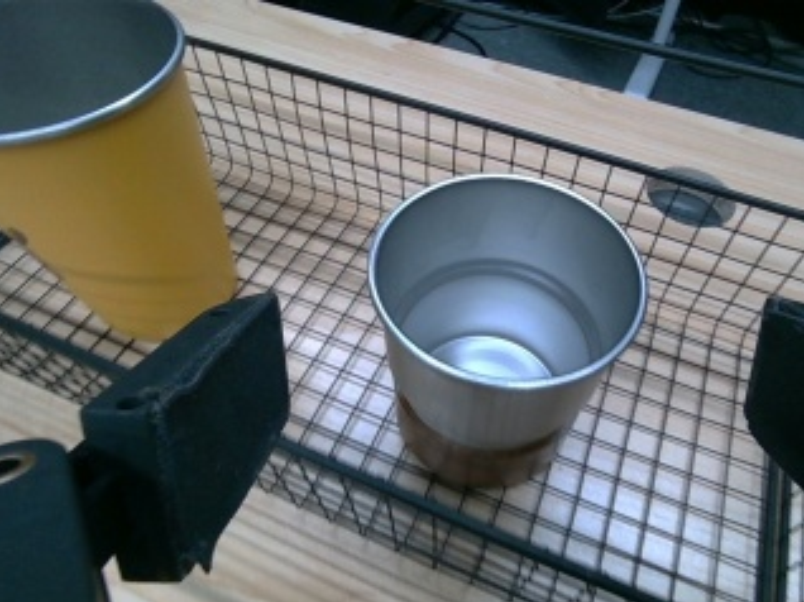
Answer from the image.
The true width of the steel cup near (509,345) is 7.3 cm.
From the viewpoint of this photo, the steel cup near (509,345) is 22.7 cm away.
